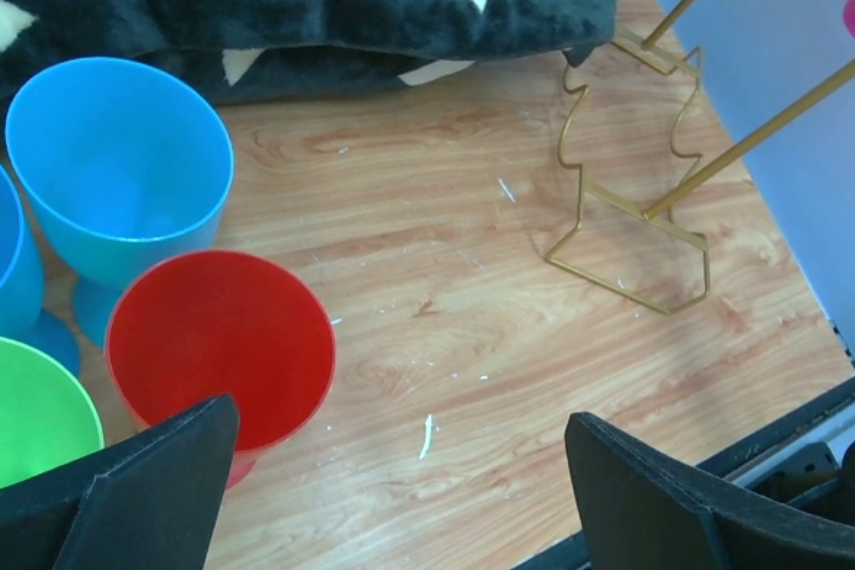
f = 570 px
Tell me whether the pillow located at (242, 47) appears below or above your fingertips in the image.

above

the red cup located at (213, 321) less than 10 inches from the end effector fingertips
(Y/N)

Y

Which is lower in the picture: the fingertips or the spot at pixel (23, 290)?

the fingertips

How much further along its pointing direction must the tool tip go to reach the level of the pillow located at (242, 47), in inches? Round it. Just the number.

10

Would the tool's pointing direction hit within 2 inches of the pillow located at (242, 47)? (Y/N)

N

